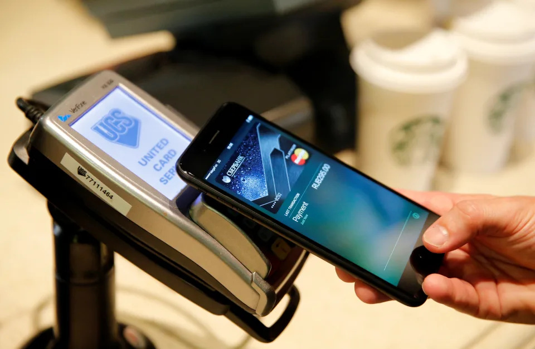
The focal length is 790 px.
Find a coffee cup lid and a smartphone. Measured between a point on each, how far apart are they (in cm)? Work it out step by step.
Coffee cup lid: pixel (411, 61), depth ≈ 57.1 cm
Smartphone: pixel (312, 200), depth ≈ 41.9 cm
Difference in the image plane ≈ 12.4 cm
Depth difference = 57.1 − 41.9 = 15.2 cm
Straight-line distance = √(difference in the image plane² + depth difference²) = √(12.4² + 15.2²) = 19.6 cm
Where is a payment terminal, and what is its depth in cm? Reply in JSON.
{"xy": [152, 200], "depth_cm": 37.9}
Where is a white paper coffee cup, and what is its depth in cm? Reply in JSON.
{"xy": [404, 103], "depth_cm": 57.9}
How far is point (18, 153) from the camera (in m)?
0.391
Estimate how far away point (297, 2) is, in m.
0.571
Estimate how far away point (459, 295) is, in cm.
42.3
